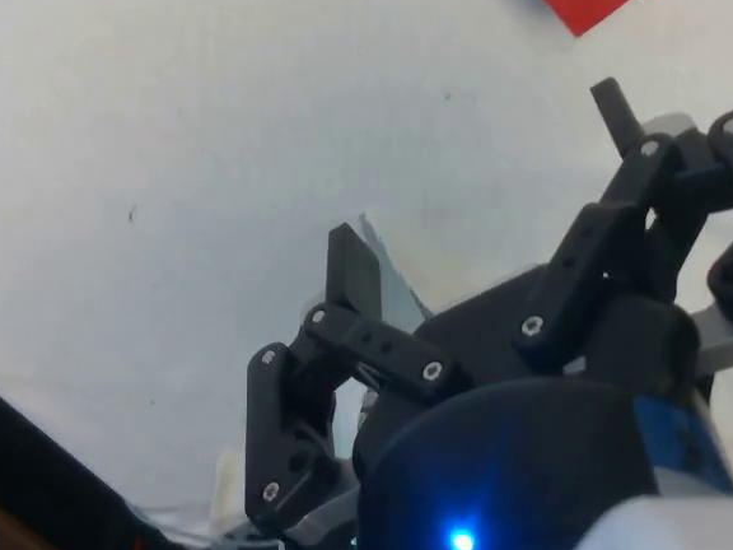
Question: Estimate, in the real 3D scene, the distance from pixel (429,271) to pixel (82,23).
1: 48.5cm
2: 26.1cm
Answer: 2

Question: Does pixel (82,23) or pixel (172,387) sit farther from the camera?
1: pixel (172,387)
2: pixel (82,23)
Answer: 1

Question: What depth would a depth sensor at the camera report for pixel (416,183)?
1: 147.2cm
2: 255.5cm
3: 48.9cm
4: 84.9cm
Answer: 3

